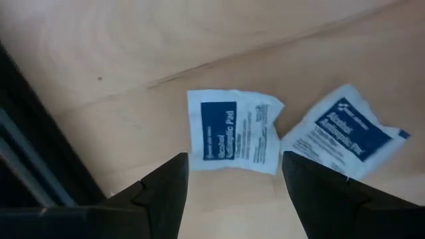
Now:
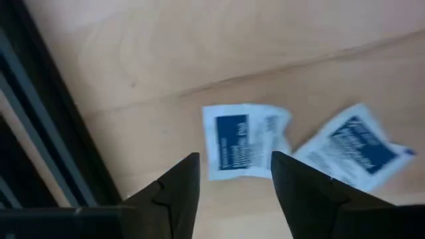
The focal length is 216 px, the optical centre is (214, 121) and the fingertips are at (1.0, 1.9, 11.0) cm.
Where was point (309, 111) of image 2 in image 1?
[294, 95]
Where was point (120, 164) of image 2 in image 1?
[101, 163]
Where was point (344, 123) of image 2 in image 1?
[331, 107]
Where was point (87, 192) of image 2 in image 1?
[64, 194]
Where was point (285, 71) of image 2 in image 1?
[266, 51]
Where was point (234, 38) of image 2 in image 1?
[207, 18]
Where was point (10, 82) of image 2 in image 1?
out of view
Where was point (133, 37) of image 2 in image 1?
[92, 24]
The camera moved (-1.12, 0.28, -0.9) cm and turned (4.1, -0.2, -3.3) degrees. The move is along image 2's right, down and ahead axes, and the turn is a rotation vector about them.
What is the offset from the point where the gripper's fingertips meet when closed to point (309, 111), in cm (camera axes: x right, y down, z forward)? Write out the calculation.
In image 1: (294, 95)
Lens distortion: small
With the camera's turn undone = (294, 95) rotated by (-4.1, 0.2, 3.3) degrees = (295, 115)
Shift in x = 295 - 309 = -14 px
Pixels from centre = 295 - 214 = 81 px
Depth = (focal length · move right - pixels from centre · move ahead) / shift = (216 · (-1.12) - 81 · (-0.9)) / (-14) = (-241.92 - (-72.9)) / (-14) = -169.02 / (-14) = 12.1 cm
Right of the camera = (x - centre x) · depth / focal length = (309 - 214) · 12.1 / 216 = 5.3 cm
Down from the camera = (y - centre y) · depth / focal length = (111 - 121) · 12.1 / 216 = -0.6 cm
From the fingertips = (right, down, depth) - fingertips = (5.3, -0.6, 12.1) - (1.0, 1.9, 11.0) = (4.3, -2.5, 1.1) cm
Between the fingers? no
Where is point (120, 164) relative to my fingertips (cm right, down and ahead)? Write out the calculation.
In image 1: (101, 163)
Lens distortion: small
With the camera's turn undone = (101, 163) rotated by (-4.1, 0.2, 3.3) degrees = (97, 172)
Shift in x = 97 - 120 = -23 px
Pixels from centre = 97 - 214 = -117 px
Depth = (focal length · move right - pixels from centre · move ahead) / shift = (216 · (-1.12) - (-117) · (-0.9)) / (-23) = (-241.92 - 105.3) / (-23) = -347.22 / (-23) = 15.1 cm
Right of the camera = (x - centre x) · depth / focal length = (120 - 214) · 15.1 / 216 = -6.6 cm
Down from the camera = (y - centre y) · depth / focal length = (164 - 121) · 15.1 / 216 = 3.0 cm
From the fingertips = (right, down, depth) - fingertips = (-6.6, 3.0, 15.1) - (1.0, 1.9, 11.0) = (-7.6, 1.1, 4.1) cm
Between the fingers? no
